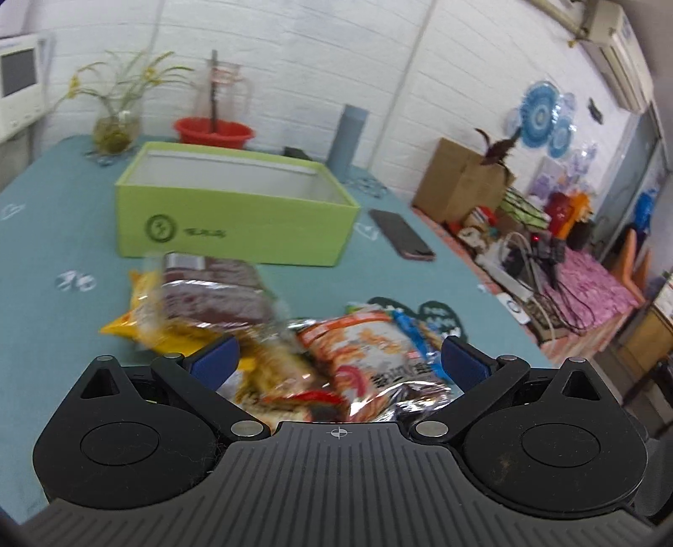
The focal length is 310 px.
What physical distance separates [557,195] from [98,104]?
1925 mm

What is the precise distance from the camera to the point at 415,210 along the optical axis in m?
1.010

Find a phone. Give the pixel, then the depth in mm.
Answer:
(400, 240), 551 mm

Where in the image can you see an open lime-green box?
(236, 210)

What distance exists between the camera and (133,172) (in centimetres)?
30.0

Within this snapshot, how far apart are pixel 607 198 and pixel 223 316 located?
2.540m

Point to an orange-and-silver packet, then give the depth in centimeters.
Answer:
(370, 353), 22.9 centimeters

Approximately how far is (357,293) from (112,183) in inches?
17.27

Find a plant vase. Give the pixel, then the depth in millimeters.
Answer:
(115, 130), 471 millimeters

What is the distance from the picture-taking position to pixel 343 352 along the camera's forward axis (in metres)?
0.228

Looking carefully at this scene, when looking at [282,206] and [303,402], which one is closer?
[303,402]

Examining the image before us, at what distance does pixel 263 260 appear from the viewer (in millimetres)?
372

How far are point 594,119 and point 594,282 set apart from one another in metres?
0.887

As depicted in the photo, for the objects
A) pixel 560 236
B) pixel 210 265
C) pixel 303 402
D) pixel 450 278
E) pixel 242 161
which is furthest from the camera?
pixel 560 236

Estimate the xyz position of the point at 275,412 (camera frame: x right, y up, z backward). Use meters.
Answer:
(-0.044, -0.097, -0.184)

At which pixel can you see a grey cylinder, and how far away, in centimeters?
[348, 139], 67.6 centimeters

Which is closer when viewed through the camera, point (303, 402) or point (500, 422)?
point (500, 422)

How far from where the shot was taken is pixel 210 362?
10.7cm

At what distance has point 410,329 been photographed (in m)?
0.325

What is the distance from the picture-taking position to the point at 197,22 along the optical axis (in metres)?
0.501

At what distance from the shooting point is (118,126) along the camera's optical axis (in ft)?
1.550

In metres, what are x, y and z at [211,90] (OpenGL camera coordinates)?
(-0.283, 0.373, -0.558)

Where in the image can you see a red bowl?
(214, 130)
